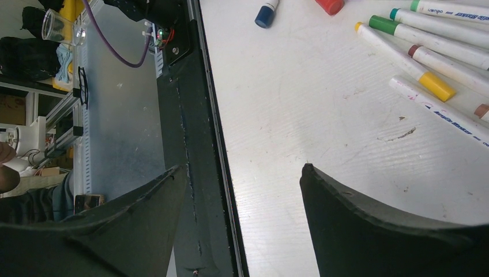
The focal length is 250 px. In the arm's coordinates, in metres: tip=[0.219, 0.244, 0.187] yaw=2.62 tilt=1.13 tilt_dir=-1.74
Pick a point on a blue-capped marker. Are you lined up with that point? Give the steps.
Blue-capped marker: at (263, 20)
Spot straight below the gripper: (333, 171)
Gap right in the image: about -0.079 m
Gap up in the image: about 0.211 m
Image right, in the arm's axes = (cos(yaw), sin(yaw)) = (cos(2.62), sin(2.62)) = (-0.867, 0.498)
Image up, in the arm's axes = (-sin(yaw), cos(yaw)) = (-0.498, -0.867)
Move = gap right * image right + gap up * image up = -0.079 * (-0.867, 0.498) + 0.211 * (-0.498, -0.867) = (-0.037, -0.222) m
Target = tip + move = (0.219, 0.244) + (-0.037, -0.222) = (0.182, 0.022) m
Length of the move = sqrt((-0.037)^2 + (-0.222)^2) = 0.225 m
Lined up (within 0.02 m)? 0.225 >= 0.02, so no
